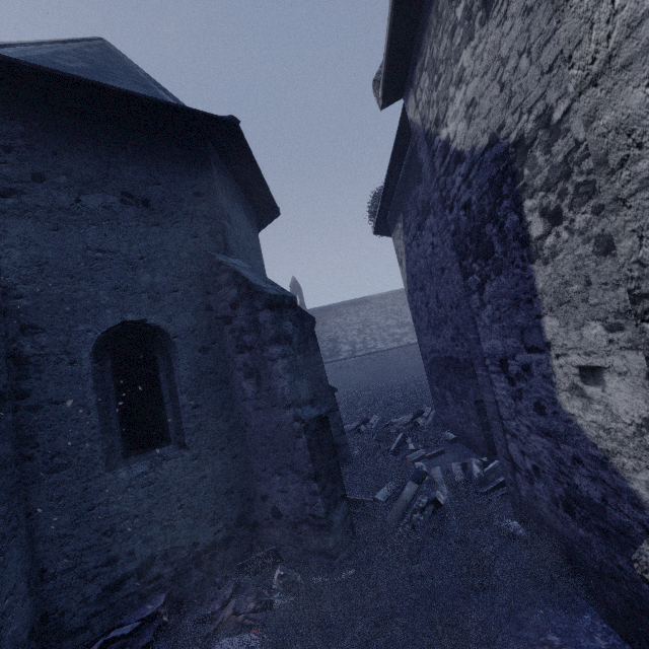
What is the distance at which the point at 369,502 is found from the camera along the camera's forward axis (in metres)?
5.73

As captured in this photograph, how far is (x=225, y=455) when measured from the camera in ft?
16.1

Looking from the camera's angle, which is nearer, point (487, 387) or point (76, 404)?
point (76, 404)

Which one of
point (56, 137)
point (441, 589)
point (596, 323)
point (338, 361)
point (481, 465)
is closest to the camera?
point (596, 323)

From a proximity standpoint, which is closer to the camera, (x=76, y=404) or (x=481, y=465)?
(x=76, y=404)

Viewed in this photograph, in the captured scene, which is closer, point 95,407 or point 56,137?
point 95,407

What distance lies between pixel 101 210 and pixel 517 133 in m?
5.20

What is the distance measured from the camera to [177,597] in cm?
417

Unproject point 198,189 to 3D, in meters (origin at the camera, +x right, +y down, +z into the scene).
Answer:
(-2.17, -2.33, 5.57)

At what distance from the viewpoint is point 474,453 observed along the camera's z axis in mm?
7891

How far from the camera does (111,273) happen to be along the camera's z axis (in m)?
4.55

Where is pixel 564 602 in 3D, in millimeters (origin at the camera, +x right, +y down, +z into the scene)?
(2480, 2878, 3355)

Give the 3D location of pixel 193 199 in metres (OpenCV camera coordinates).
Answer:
(-2.22, -2.12, 5.48)

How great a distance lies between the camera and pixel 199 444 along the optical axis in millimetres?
4723

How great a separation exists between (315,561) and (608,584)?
126 inches

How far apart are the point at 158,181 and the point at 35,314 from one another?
2656 millimetres

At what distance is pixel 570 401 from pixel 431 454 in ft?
19.5

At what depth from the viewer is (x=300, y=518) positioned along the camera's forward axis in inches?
179

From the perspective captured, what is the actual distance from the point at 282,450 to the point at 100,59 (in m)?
8.38

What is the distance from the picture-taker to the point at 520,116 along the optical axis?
8.81 ft

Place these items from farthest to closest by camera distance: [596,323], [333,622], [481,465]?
[481,465] → [333,622] → [596,323]

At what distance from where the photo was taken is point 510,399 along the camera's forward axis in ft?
13.0

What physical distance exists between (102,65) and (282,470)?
816cm
